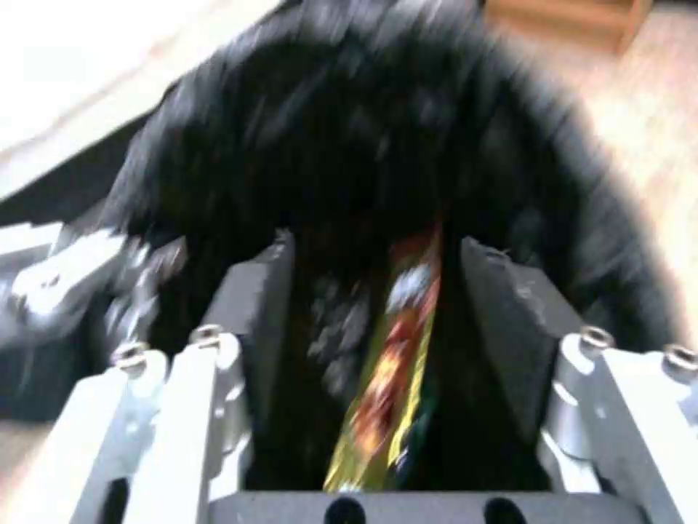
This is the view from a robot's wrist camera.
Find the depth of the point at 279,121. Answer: I'd estimate 19.9 cm.
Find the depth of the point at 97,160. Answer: I'd estimate 49.7 cm.
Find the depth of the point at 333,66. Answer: I'd estimate 19.0 cm.
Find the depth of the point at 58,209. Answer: I'd estimate 48.6 cm.
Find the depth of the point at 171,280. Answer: I'd estimate 18.0 cm.
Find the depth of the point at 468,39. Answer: I'd estimate 17.6 cm.
